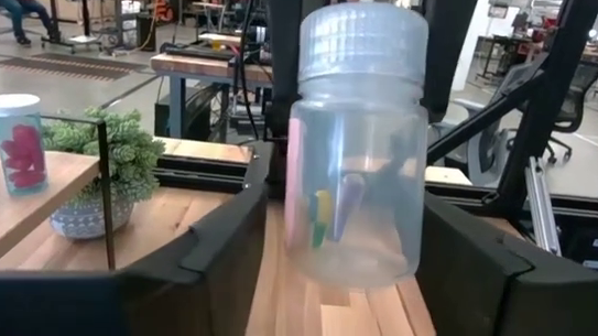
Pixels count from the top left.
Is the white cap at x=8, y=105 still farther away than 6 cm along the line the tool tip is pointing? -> Yes.
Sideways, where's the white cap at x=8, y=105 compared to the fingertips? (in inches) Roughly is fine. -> Left by 8 in.
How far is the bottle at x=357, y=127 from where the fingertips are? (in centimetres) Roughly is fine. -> 4 cm.
